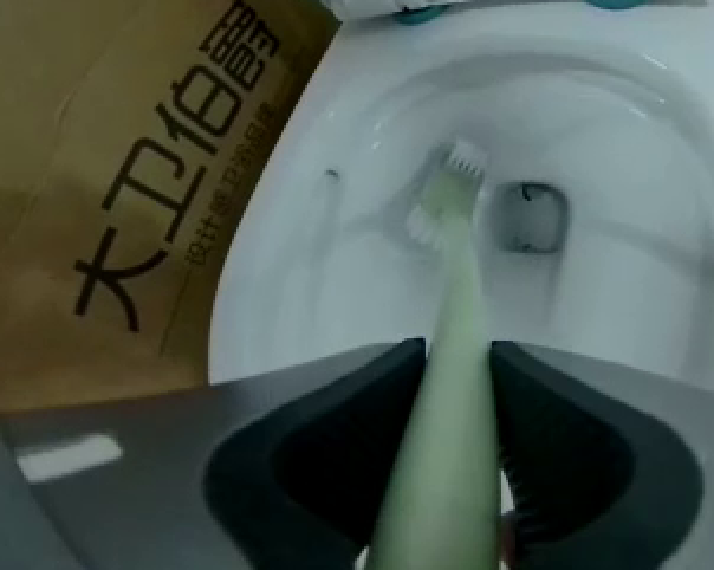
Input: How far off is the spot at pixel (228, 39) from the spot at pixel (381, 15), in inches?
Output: 6.8 inches
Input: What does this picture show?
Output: A gripper with dark jaws holds a pale green brush inside a white toilet bowl, next to a cardboard box.
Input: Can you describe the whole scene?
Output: The view looks down into a white toilet bowl with a drain opening at the bottom. A pale green brush with white bristles, held between two dark gripper jaws, reaches into the bowl. On the left is a brown cardboard surface printed with dark Chinese characters.
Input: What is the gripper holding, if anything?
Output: It is holding a pale green brush by its handle.
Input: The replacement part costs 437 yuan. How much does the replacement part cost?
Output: 437 yuan
